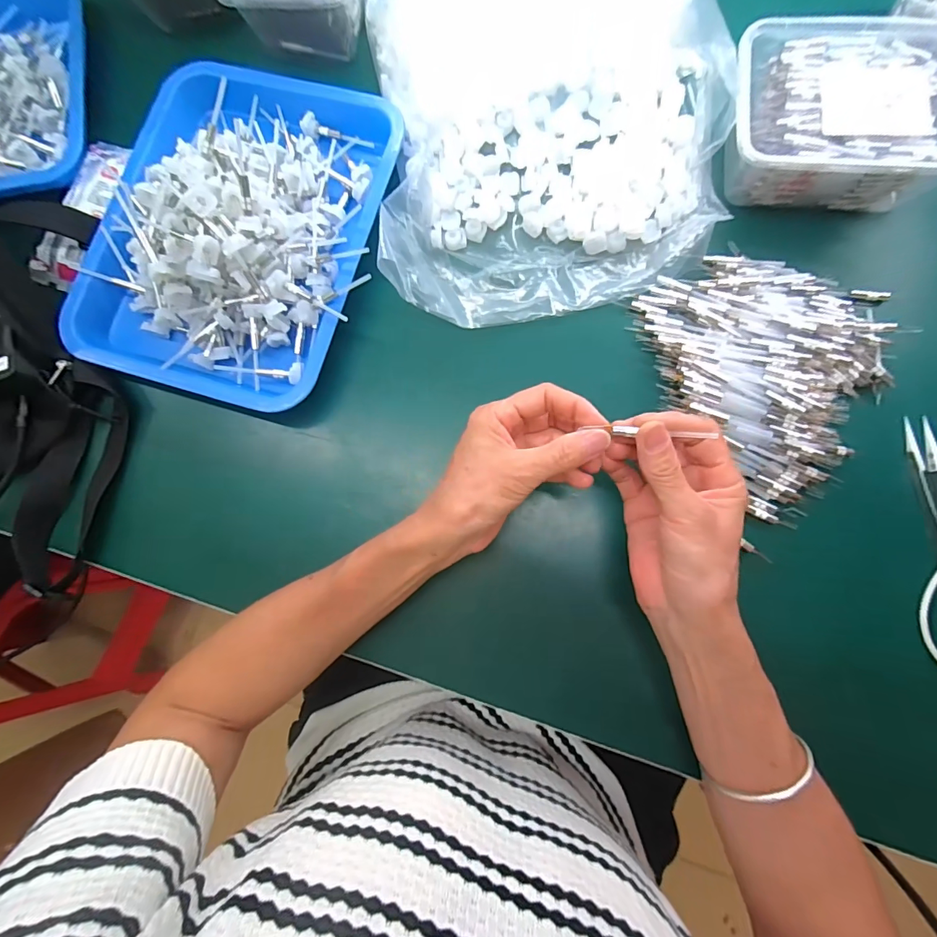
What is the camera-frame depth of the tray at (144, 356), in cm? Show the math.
Opposite edges: (292, 78), (172, 388)
True size parallel to the image plane ≈ 26.2 cm
Size in the image = √((292 - 172)² + (388 - 78)²) = 332 px
Focal length ≈ 440 px
Distance = focal length · true size / size in the image = 440 · 26.2 / 332 = 34.7 cm
